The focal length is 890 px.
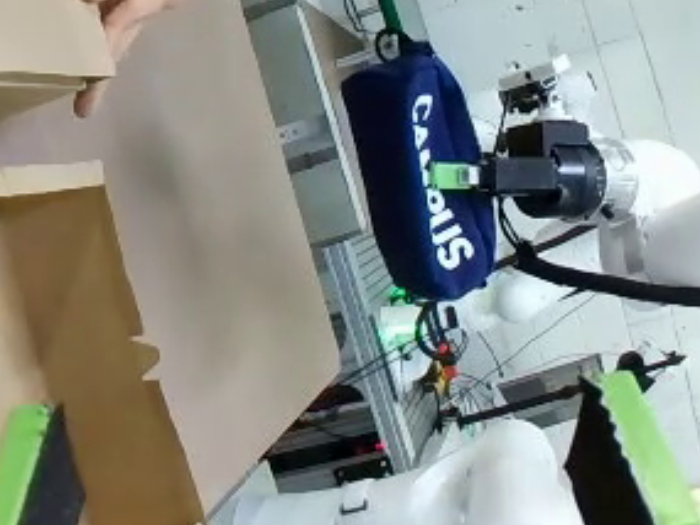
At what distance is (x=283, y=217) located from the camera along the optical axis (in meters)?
1.13

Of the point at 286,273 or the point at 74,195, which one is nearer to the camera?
the point at 74,195

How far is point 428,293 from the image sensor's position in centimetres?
74.6

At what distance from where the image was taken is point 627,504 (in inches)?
4.45

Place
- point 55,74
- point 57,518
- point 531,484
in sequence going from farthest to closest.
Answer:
point 531,484 → point 55,74 → point 57,518

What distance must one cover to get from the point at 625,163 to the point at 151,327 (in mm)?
472

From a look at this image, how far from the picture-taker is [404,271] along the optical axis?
752mm

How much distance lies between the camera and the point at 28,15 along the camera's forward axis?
0.46m

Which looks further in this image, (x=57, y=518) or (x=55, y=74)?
(x=55, y=74)

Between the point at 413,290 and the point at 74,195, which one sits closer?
the point at 74,195

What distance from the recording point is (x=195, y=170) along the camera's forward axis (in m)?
0.89

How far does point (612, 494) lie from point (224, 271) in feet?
2.61

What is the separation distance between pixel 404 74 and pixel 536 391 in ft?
7.83

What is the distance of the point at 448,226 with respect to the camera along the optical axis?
74.6 centimetres

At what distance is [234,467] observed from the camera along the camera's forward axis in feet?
2.62

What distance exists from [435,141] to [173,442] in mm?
347

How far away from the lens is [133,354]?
53.1cm

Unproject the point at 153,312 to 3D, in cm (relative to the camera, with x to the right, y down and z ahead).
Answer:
(-16.2, 4.3, 72.5)

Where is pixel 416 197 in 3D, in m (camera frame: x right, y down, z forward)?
(0.054, -0.053, 0.725)

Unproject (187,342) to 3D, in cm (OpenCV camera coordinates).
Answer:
(-14.2, 7.1, 77.4)

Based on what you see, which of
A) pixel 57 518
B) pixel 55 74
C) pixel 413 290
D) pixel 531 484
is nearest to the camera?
pixel 57 518

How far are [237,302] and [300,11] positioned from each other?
1272 mm

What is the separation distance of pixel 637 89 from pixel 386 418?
2.04m
